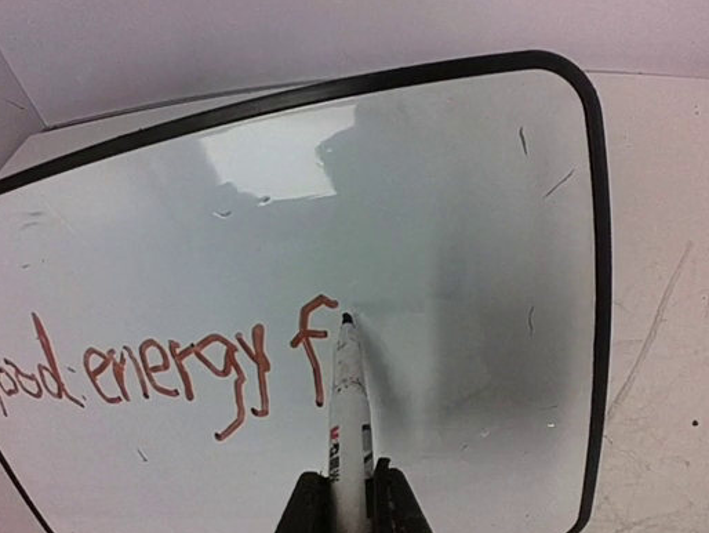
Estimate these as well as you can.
Question: Estimate how far from the lens the spot at x=82, y=510 is. Answer in a sentence.
Answer: As far as I can tell, the spot at x=82, y=510 is 20.3 centimetres from the camera.

Question: depth of the spot at x=240, y=376
Answer in a sentence.
Answer: The spot at x=240, y=376 sits 16.5 centimetres from the camera.

Question: Looking from the camera, how much further away is the spot at x=624, y=510 than the spot at x=117, y=264? Answer in a sentence.
Answer: Depth-wise, the spot at x=624, y=510 exceeds the spot at x=117, y=264 by 5.0 centimetres.

